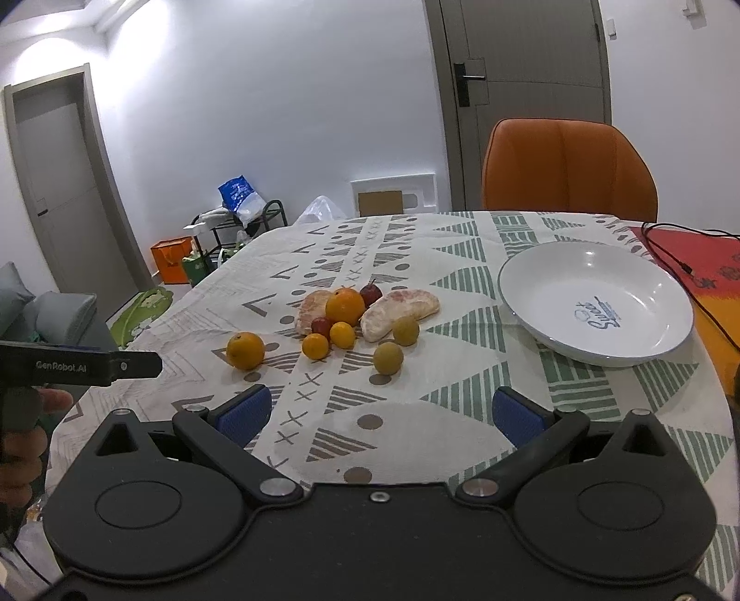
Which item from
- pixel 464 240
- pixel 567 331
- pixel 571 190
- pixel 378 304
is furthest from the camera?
pixel 571 190

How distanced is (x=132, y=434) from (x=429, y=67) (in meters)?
1.81

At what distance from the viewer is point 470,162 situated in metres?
1.61

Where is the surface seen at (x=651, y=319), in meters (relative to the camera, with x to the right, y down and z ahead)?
(0.272, 0.014, 0.267)

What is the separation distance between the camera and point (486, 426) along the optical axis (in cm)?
22.8

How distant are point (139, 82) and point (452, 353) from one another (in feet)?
8.99

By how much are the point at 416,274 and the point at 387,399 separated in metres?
0.19

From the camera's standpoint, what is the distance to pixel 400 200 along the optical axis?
69.71 inches

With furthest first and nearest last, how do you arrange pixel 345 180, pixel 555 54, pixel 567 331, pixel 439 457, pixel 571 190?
pixel 345 180, pixel 555 54, pixel 571 190, pixel 567 331, pixel 439 457

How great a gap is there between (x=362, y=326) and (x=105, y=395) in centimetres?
32.3

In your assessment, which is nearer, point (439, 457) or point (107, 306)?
point (439, 457)

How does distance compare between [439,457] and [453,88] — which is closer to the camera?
[439,457]

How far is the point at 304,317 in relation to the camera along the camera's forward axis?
1.169 ft

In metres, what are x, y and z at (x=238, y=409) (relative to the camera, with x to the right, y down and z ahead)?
(-0.046, 0.034, 0.103)

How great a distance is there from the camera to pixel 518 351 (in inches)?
11.25

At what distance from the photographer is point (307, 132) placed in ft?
5.59

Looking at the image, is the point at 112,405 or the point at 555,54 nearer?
the point at 112,405

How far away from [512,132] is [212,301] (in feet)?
2.41

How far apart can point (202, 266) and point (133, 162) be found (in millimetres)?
1090

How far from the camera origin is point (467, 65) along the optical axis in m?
1.33

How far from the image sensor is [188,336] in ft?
1.27

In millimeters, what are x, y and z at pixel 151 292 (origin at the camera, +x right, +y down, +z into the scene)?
(-1848, -104, 2356)

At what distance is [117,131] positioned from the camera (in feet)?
6.01
